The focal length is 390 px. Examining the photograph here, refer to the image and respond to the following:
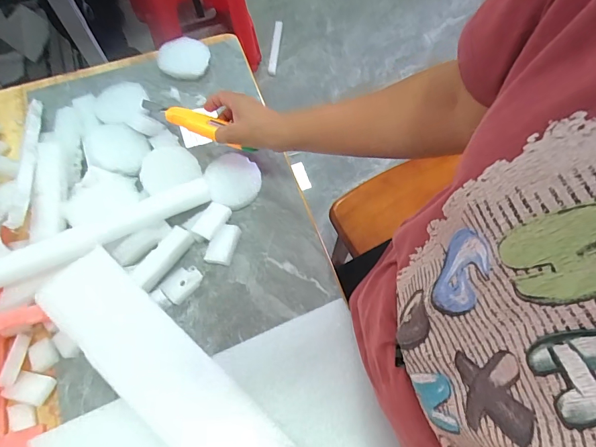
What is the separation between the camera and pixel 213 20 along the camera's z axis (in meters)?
1.987

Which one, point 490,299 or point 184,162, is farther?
point 184,162

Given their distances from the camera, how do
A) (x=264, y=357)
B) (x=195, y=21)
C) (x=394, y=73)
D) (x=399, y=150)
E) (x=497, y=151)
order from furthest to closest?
(x=195, y=21)
(x=394, y=73)
(x=264, y=357)
(x=399, y=150)
(x=497, y=151)

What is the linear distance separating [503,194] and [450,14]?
1873 mm

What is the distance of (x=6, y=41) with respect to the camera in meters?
1.938

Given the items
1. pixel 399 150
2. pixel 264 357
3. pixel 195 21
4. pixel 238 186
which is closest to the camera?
pixel 399 150

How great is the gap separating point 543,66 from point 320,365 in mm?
364

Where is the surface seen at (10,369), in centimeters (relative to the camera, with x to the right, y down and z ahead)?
(-32.6, 16.6, 43.7)

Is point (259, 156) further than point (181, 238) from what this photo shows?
Yes

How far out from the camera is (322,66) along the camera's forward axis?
163.2 cm

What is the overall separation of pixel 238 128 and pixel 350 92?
126.8 cm

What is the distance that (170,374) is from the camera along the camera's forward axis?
39.8cm

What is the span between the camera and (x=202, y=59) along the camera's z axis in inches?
25.31

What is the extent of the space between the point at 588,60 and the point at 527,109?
2.7cm

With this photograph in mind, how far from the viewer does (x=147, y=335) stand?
1.348ft

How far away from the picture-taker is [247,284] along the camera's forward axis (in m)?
0.495

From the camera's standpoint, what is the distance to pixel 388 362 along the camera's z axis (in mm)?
321

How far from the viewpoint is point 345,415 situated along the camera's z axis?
1.382 ft

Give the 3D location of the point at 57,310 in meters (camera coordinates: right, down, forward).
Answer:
(-0.248, 0.090, 0.397)

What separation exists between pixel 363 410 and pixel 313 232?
22.3 centimetres

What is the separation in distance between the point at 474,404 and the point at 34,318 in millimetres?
445

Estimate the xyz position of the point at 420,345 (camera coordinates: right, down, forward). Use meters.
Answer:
(0.077, 0.076, 0.241)

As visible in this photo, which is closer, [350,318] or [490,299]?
[490,299]
